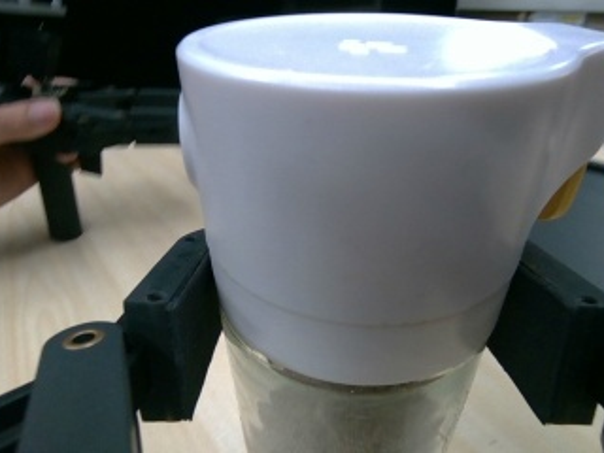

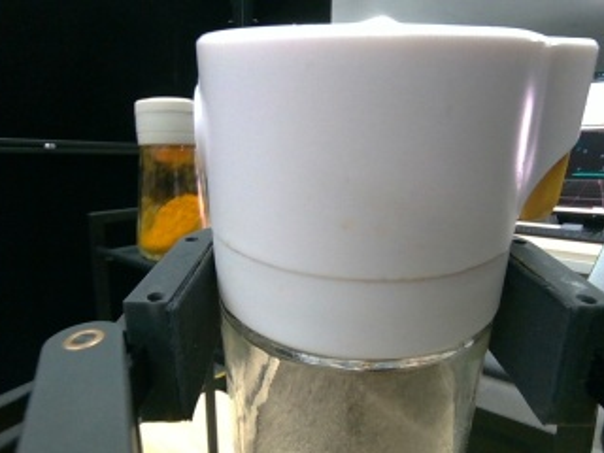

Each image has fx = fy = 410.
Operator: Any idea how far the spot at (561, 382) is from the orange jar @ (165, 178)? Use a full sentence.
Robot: The 3D distance between the spot at (561, 382) and the orange jar @ (165, 178) comes to 11.2 inches.
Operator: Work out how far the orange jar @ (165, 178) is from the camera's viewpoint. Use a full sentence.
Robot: The camera sees the orange jar @ (165, 178) at a depth of 12.1 inches.
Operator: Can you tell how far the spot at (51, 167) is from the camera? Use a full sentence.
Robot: In camera coordinates, the spot at (51, 167) has a depth of 43.0 inches.
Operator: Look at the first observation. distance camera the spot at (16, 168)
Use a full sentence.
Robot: Along the camera's viewing axis, the spot at (16, 168) is 11.4 inches out.
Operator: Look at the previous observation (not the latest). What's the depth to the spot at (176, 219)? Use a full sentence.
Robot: Seen from the camera, the spot at (176, 219) lies at a depth of 14.2 inches.
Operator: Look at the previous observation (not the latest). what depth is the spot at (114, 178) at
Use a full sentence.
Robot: The spot at (114, 178) appears at a camera distance of 17.7 inches.
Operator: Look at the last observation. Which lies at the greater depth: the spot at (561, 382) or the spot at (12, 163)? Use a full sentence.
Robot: Of the spot at (561, 382) and the spot at (12, 163), the camera is farther from the spot at (12, 163).
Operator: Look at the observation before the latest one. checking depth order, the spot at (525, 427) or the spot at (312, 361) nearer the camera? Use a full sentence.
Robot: Of the spot at (525, 427) and the spot at (312, 361), the camera is closer to the spot at (312, 361).
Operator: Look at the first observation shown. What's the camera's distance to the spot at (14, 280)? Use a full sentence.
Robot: The camera sees the spot at (14, 280) at a depth of 11.3 inches.
